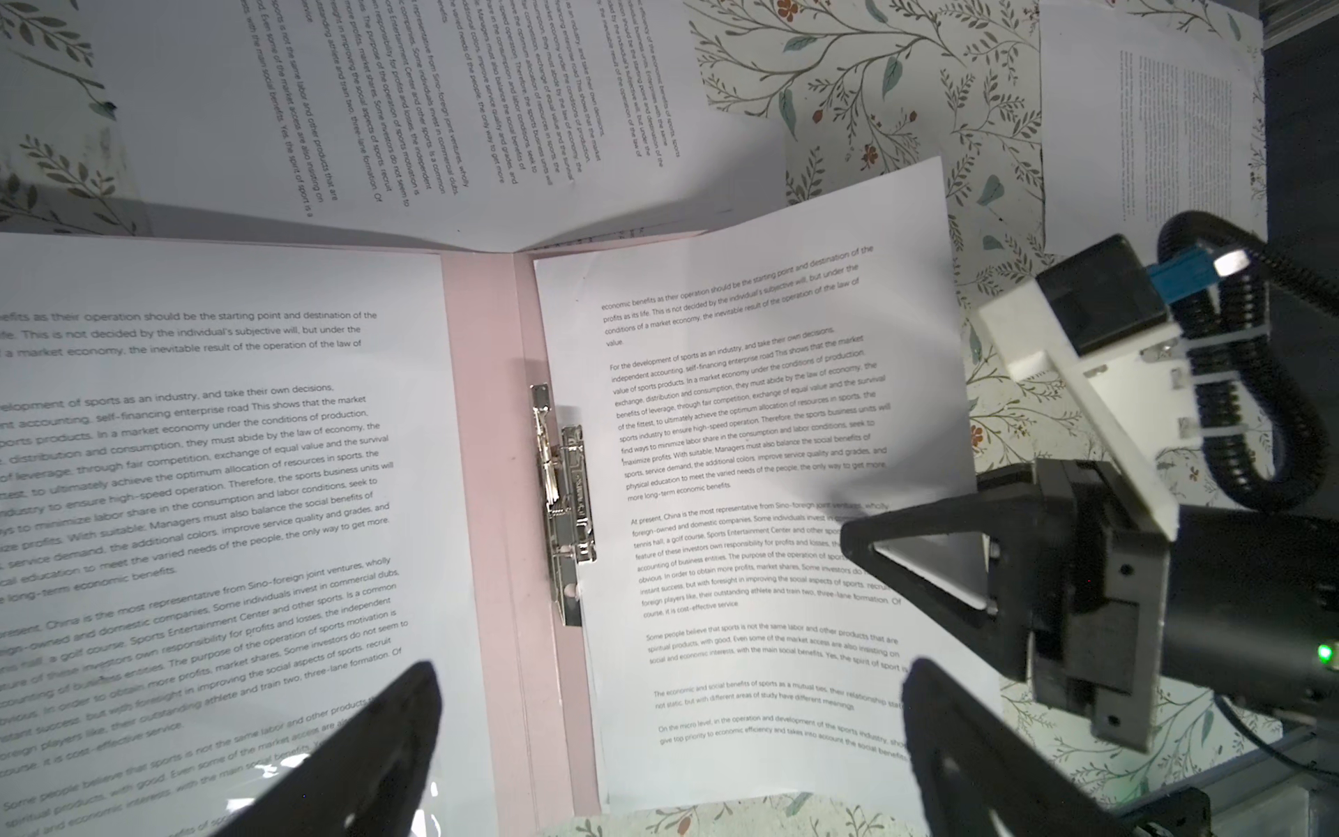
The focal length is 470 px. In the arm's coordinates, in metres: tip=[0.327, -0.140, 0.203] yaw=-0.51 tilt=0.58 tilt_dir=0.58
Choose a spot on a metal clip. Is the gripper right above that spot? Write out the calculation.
Metal clip: at (569, 527)
Where the gripper would land: (571, 527)
Error right in the picture ≈ -0.001 m
Error up in the picture ≈ 0.000 m
Picture right, in the arm's axes = (cos(yaw), sin(yaw)) = (cos(-0.51), sin(-0.51)) = (0.873, -0.488)
Picture up, in the arm's axes = (-sin(yaw), cos(yaw)) = (0.488, 0.873)
Move = error right × picture right + error up × picture up = -0.001 × (0.873, -0.488) + 0.000 × (0.488, 0.873) = (-0.001, 0.000) m
Goal = tip + move = (0.327, -0.140) + (-0.001, 0.000) = (0.326, -0.140) m
Length of the move = √((-0.001)² + 0.000²) = 0.001 m
Lined up (within 0.02 m)? 0.001 < 0.02, so yes
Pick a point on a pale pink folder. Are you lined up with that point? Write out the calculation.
Pale pink folder: at (537, 692)
Where the gripper would land: (571, 527)
Error right in the picture ≈ -0.017 m
Error up in the picture ≈ -0.088 m
Picture right, in the arm's axes = (cos(yaw), sin(yaw)) = (cos(-0.51), sin(-0.51)) = (0.873, -0.488)
Picture up, in the arm's axes = (-sin(yaw), cos(yaw)) = (0.488, 0.873)
Move = error right × picture right + error up × picture up = -0.017 × (0.873, -0.488) + (-0.088) × (0.488, 0.873) = (-0.058, -0.069) m
Goal = tip + move = (0.327, -0.140) + (-0.058, -0.069) = (0.269, -0.209) m
Length of the move = √((-0.058)² + (-0.069)²) = 0.090 m
Lined up (within 0.02 m)? 0.090 ≥ 0.02, so no
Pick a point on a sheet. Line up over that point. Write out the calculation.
Sheet: at (755, 361)
Where the gripper would land: (571, 527)
Error right in the picture ≈ 0.100 m
Error up in the picture ≈ 0.089 m
Picture right, in the arm's axes = (cos(yaw), sin(yaw)) = (cos(-0.51), sin(-0.51)) = (0.873, -0.488)
Picture up, in the arm's axes = (-sin(yaw), cos(yaw)) = (0.488, 0.873)
Move = error right × picture right + error up × picture up = 0.100 × (0.873, -0.488) + 0.089 × (0.488, 0.873) = (0.131, 0.029) m
Goal = tip + move = (0.327, -0.140) + (0.131, 0.029) = (0.458, -0.111) m
Length of the move = √(0.131² + 0.029²) = 0.134 m
Lined up before the move (within 0.02 m)? 0.134 ≥ 0.02, so no
